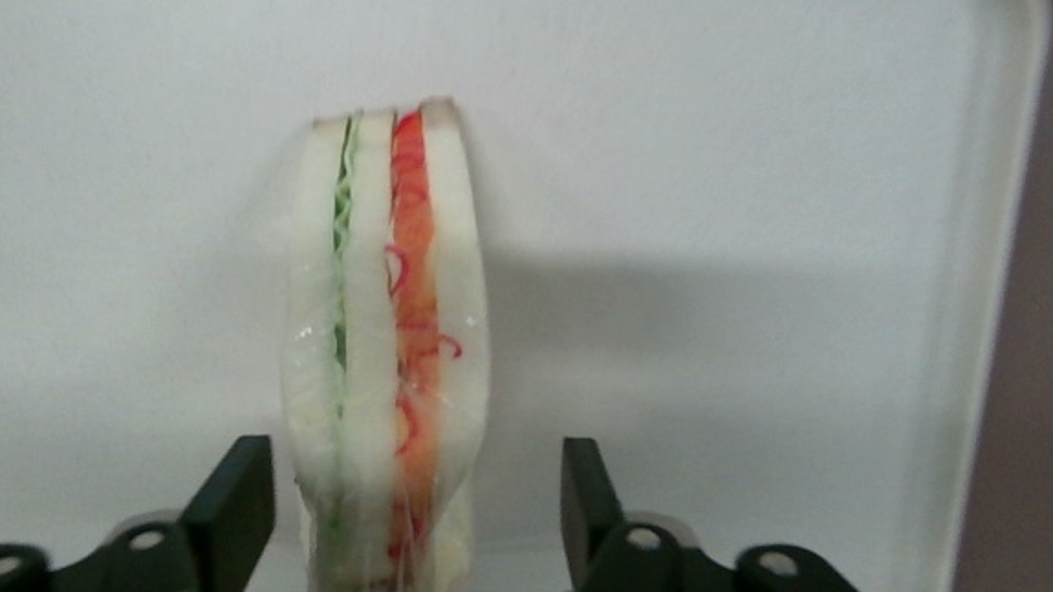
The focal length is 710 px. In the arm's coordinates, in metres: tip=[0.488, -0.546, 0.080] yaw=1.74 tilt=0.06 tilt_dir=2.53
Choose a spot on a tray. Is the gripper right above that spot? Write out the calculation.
Tray: pixel (748, 121)
Going straight down, the gripper lands at: (421, 464)
Offset right in the picture ≈ 0.108 m
Offset up in the picture ≈ 0.080 m
Picture right, in the arm's axes = (cos(yaw), sin(yaw)) = (cos(1.74), sin(1.74)) = (-0.168, 0.986)
Picture up, in the arm's axes = (-sin(yaw), cos(yaw)) = (-0.986, -0.168)
Move = offset right × picture right + offset up × picture up = 0.108 × (-0.168, 0.986) + 0.080 × (-0.986, -0.168) = (-0.097, 0.093) m
New position = tip + move = (0.488, -0.546) + (-0.097, 0.093) = (0.391, -0.453) m
Distance to move = √((-0.097)² + 0.093²) = 0.134 m
Lined up (within 0.02 m)? 0.134 ≥ 0.02, so no
